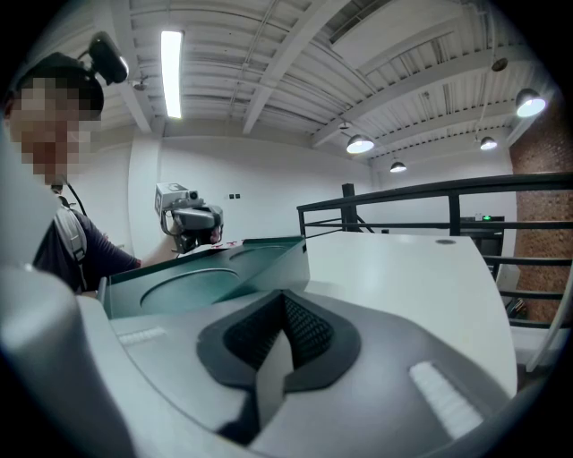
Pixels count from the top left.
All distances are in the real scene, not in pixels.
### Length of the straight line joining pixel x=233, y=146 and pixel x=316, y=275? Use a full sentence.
The vector from pixel x=233, y=146 to pixel x=316, y=275 has a length of 276.2 centimetres.

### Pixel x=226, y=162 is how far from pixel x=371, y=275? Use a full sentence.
The 3D distance between pixel x=371, y=275 and pixel x=226, y=162 comes to 263.7 centimetres.

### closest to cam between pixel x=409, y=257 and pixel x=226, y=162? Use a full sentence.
Pixel x=409, y=257 and pixel x=226, y=162 differ in depth, and the closer of them is pixel x=409, y=257.

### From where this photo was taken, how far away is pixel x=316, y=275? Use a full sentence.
The camera sees pixel x=316, y=275 at a depth of 27.7 centimetres.

